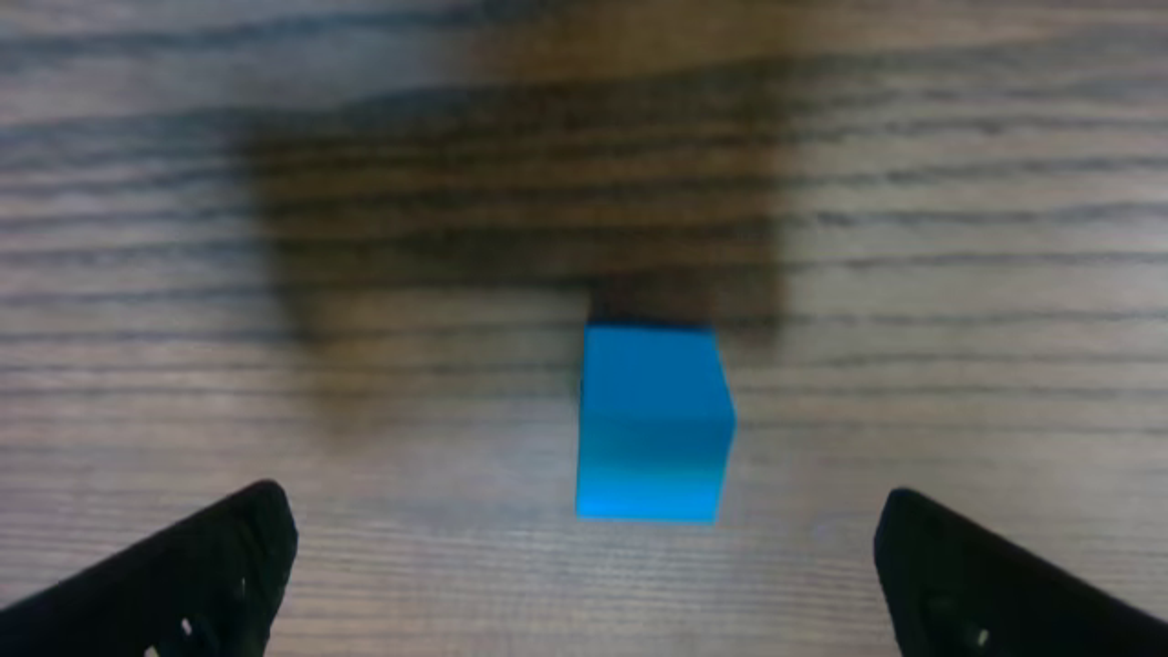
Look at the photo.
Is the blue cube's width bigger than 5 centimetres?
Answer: no
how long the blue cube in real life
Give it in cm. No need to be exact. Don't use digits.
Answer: four centimetres
